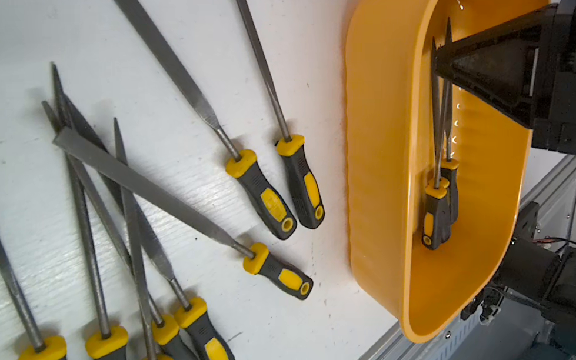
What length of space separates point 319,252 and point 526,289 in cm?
32.8

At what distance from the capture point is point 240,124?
0.217 m

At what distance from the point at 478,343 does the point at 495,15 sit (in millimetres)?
442

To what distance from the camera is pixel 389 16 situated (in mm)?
204

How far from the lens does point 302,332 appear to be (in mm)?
301

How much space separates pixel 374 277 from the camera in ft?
0.905

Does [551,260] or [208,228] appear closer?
[208,228]

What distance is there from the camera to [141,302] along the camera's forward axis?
0.643 ft

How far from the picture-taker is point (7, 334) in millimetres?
182

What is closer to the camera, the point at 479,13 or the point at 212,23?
the point at 212,23

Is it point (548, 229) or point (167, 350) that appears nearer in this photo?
point (167, 350)

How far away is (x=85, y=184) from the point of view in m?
0.177

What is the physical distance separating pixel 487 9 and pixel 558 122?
12.4 cm

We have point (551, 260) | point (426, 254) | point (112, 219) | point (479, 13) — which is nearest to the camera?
point (112, 219)

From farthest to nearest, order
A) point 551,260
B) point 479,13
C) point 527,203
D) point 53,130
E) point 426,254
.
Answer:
1. point 527,203
2. point 551,260
3. point 426,254
4. point 479,13
5. point 53,130

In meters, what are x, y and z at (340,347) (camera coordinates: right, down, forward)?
(0.047, 0.133, 0.340)

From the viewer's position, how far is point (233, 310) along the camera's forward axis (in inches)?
9.97

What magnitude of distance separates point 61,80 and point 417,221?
0.948ft

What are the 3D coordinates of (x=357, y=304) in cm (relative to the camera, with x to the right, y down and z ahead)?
(6.1, 9.8, 33.5)

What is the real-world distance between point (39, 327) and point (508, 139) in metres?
0.335

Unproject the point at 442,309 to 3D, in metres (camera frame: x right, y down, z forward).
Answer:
(0.126, 0.097, 0.309)

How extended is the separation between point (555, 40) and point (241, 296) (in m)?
0.234

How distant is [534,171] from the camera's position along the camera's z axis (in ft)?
1.688
